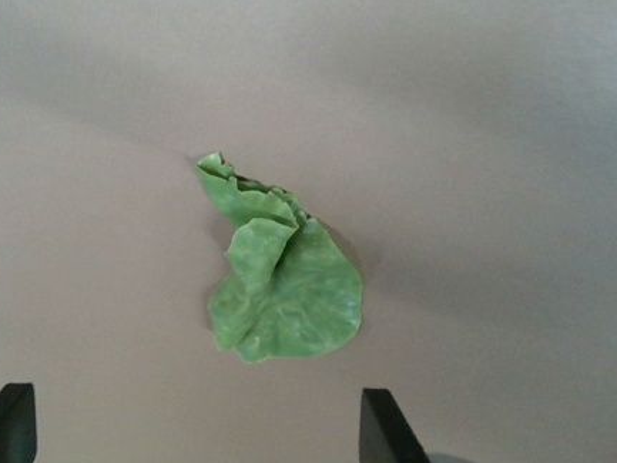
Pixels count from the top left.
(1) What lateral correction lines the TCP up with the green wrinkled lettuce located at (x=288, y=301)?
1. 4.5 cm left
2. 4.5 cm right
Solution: 2.
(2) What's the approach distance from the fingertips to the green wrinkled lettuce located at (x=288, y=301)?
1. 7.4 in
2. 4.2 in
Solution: 1.
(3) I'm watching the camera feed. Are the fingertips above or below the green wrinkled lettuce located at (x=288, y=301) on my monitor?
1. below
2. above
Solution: 1.
